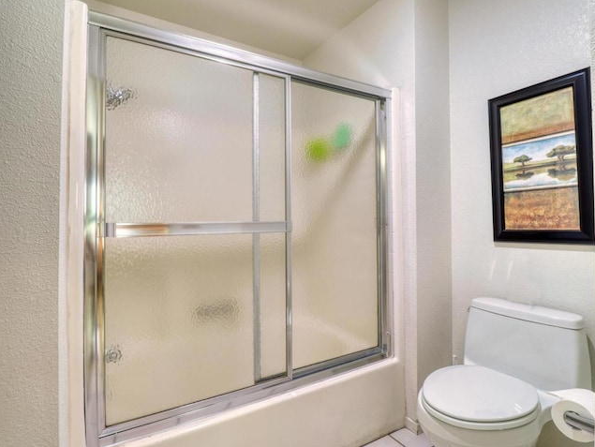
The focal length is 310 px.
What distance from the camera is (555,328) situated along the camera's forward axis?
128cm

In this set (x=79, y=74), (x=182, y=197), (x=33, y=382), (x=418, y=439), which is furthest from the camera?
(x=418, y=439)

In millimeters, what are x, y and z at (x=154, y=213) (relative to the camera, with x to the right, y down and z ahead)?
(-553, -40, 1190)

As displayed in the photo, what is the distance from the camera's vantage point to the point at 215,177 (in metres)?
1.33

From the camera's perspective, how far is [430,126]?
1.72 metres

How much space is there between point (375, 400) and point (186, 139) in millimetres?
1546

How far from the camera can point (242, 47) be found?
2.31m

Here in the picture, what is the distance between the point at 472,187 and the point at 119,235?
1.72 meters

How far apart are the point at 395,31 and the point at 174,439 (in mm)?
2196

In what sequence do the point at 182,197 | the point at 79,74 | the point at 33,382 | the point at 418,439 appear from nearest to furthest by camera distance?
the point at 33,382 → the point at 79,74 → the point at 182,197 → the point at 418,439

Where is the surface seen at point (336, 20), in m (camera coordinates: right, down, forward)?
(0.26, -1.34, 2.03)

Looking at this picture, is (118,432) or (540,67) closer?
(118,432)

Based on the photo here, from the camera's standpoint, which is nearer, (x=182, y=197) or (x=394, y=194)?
(x=182, y=197)

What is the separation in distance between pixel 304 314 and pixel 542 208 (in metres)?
1.23

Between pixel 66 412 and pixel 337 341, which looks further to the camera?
pixel 337 341

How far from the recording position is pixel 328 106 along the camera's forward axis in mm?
1643

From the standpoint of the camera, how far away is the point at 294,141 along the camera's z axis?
4.96 feet

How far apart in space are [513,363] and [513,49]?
1.50m

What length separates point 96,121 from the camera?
1.06m

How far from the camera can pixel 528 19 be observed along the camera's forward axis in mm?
1477

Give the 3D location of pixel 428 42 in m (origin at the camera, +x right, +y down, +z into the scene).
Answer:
(0.72, -0.99, 1.70)

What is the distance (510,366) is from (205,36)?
8.72 ft

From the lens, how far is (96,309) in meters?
1.05
